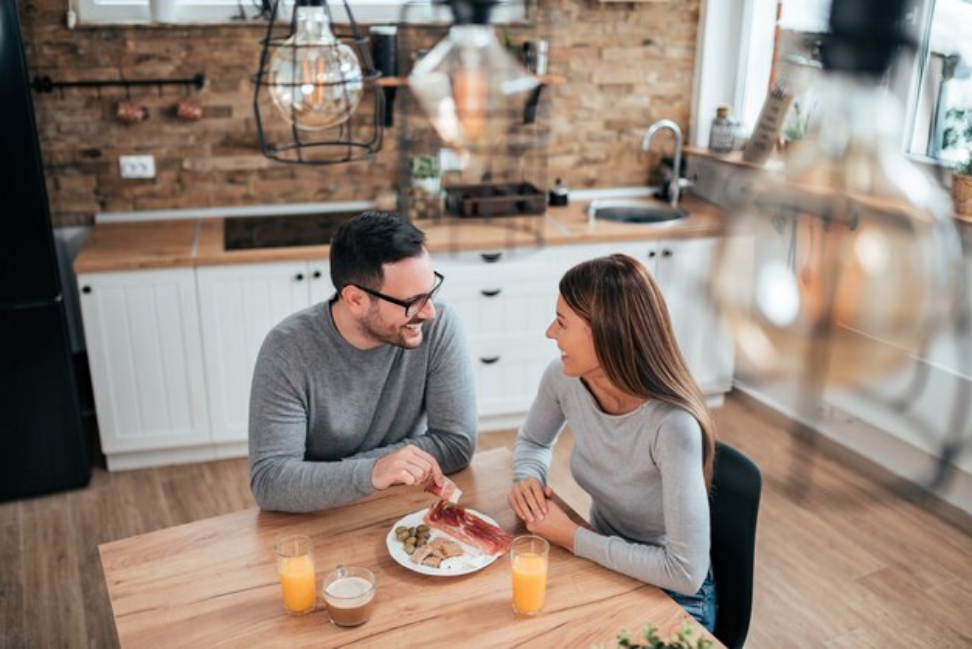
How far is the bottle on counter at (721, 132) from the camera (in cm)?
358.1
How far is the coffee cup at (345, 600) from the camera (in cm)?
140.9
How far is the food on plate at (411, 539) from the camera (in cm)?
160.2
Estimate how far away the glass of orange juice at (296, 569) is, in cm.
142.8
